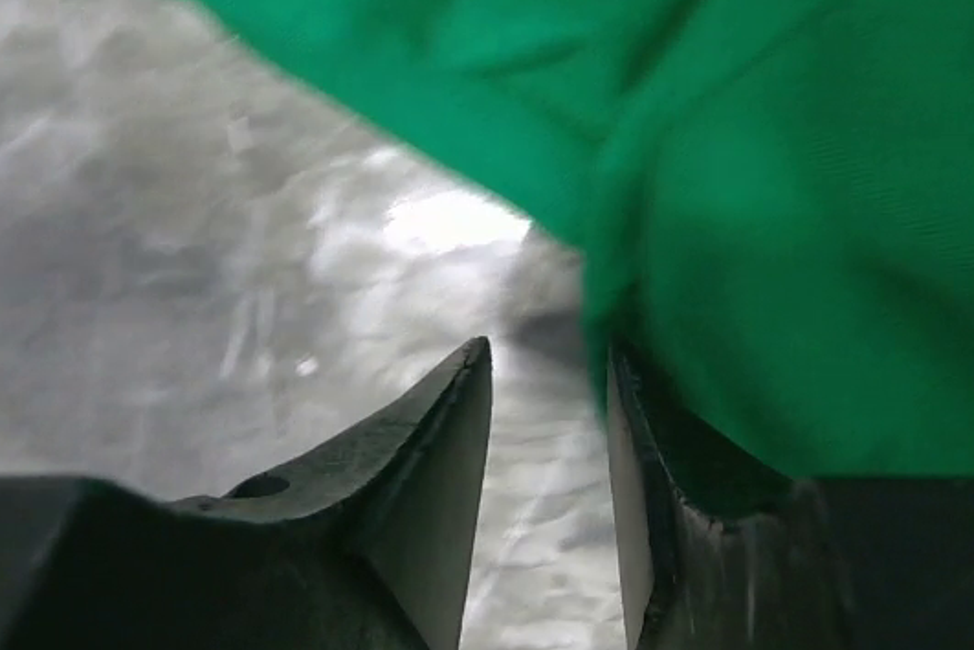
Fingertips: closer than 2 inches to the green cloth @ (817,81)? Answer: no
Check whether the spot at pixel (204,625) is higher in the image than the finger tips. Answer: no
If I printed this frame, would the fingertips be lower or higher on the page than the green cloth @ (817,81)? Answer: lower
